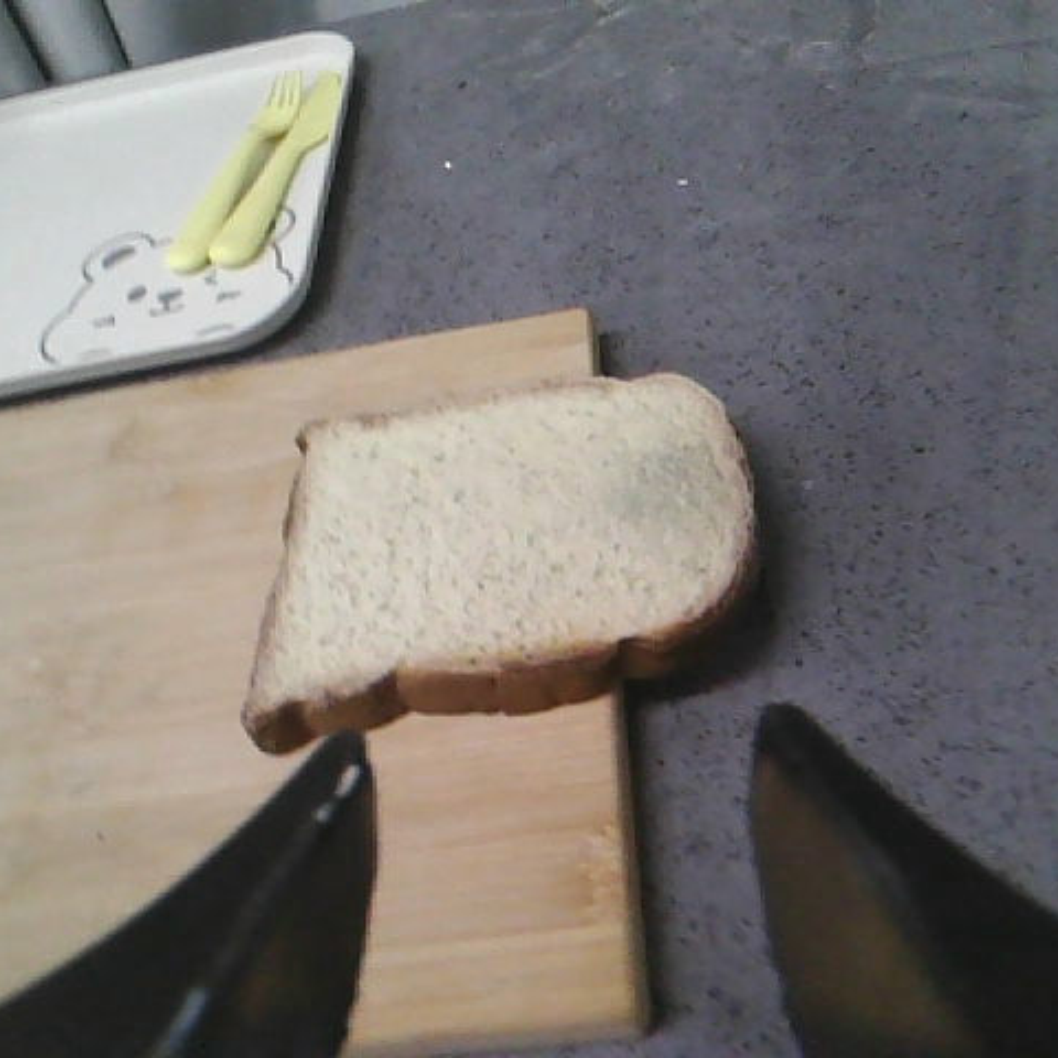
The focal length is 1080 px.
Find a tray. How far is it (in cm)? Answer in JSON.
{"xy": [12, 274], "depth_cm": 53.5}
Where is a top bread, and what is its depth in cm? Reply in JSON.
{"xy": [510, 552], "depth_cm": 29.9}
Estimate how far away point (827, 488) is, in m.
0.333
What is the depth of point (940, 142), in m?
0.443
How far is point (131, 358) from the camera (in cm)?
44.7
